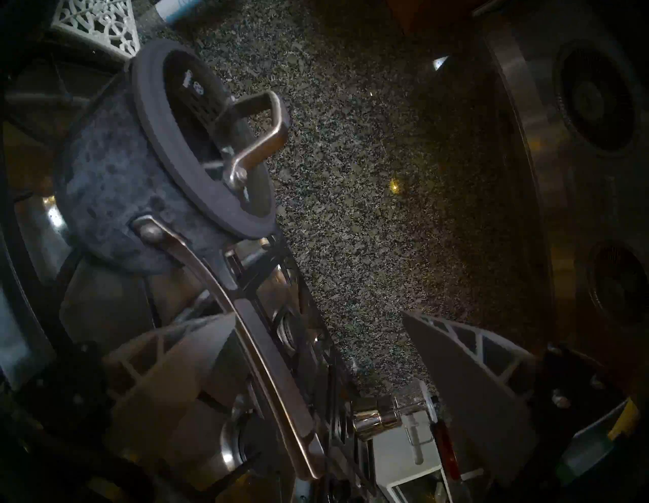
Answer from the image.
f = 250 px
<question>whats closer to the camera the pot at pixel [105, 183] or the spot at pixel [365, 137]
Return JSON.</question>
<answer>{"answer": "pot at pixel [105, 183]"}</answer>
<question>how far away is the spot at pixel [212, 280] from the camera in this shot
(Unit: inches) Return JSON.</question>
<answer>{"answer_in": 5.5}</answer>
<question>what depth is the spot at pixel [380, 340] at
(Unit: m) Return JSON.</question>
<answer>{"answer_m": 0.677}</answer>
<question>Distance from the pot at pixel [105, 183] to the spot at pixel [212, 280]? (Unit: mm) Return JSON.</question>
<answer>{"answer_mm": 78}</answer>
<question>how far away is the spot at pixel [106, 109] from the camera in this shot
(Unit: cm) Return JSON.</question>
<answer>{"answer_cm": 10.1}</answer>
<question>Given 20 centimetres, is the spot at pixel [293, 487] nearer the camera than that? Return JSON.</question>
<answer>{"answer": false}</answer>
